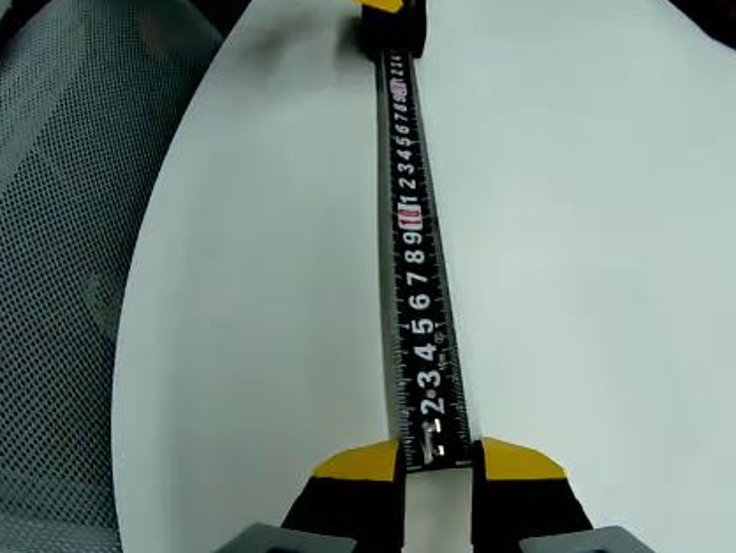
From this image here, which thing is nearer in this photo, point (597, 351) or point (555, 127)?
point (597, 351)

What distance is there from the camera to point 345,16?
277 mm

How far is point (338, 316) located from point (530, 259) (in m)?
0.087

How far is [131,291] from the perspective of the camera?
17.9cm

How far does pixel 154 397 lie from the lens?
0.152 m

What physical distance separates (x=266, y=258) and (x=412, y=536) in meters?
0.135

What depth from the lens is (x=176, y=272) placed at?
0.589ft

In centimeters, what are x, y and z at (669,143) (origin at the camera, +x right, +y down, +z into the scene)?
(19.1, -8.6, 17.1)

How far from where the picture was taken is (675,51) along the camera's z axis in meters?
0.217

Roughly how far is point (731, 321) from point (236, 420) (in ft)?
0.791

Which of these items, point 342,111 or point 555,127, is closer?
point 555,127

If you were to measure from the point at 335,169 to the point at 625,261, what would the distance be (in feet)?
0.507

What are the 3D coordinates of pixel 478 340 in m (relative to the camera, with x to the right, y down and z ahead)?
(0.043, 0.026, 0.143)

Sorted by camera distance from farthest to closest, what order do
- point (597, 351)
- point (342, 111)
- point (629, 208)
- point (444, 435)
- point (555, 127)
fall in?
point (342, 111)
point (555, 127)
point (629, 208)
point (597, 351)
point (444, 435)

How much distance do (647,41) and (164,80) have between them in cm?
44.7

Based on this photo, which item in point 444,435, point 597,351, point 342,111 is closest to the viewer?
point 444,435

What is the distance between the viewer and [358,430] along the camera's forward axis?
5.33 inches

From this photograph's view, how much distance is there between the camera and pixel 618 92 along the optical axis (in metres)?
0.195

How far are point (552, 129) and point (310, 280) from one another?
159 millimetres

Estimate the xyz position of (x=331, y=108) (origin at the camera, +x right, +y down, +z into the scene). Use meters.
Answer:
(-0.026, -0.103, 0.215)

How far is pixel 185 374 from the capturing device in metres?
0.155

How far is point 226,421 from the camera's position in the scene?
143 millimetres

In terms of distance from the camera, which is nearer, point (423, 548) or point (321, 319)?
point (423, 548)
